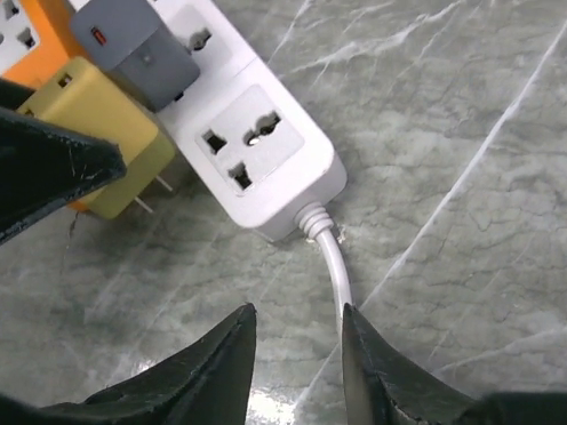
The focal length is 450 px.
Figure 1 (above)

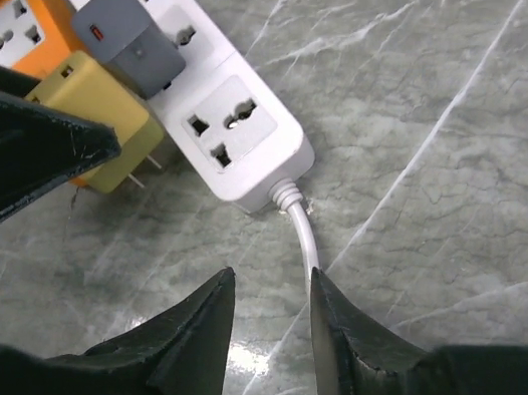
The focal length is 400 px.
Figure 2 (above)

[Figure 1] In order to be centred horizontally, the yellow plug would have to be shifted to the right.
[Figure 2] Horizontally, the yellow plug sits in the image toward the left.
